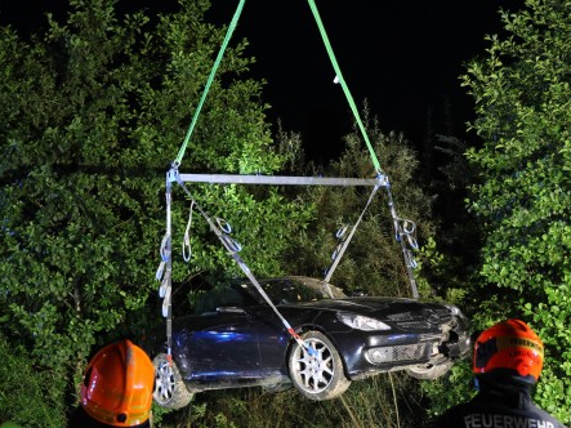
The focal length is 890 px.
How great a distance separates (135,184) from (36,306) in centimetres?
258

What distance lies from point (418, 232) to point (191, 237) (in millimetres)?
4282

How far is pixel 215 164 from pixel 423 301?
21.3 ft

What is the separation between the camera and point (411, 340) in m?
8.91

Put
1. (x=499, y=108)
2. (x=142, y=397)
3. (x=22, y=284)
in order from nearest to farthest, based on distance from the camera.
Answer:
(x=142, y=397), (x=499, y=108), (x=22, y=284)

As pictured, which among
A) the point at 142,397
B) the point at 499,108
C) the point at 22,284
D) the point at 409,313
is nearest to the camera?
the point at 142,397

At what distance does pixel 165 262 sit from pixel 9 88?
6.82 m

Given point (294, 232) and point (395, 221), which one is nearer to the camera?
point (395, 221)

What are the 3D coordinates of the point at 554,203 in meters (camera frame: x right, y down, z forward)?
(3.39, -0.14, 11.13)

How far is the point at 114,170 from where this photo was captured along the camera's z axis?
15056 millimetres

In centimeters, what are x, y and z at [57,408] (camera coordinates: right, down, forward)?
(-382, 325, 1517)

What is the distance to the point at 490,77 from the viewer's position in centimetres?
1242

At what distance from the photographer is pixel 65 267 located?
1435 cm

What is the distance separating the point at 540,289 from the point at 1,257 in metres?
8.43

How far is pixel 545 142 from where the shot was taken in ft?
38.3

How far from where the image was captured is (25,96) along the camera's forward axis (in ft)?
49.0

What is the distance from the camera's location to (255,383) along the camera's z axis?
9.88 meters

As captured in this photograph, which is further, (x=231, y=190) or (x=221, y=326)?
(x=231, y=190)

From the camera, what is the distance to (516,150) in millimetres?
11731

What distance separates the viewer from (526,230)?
1178 centimetres

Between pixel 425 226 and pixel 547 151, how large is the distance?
457 centimetres

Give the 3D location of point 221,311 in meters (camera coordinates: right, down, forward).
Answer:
(-0.72, 1.10, 10.13)
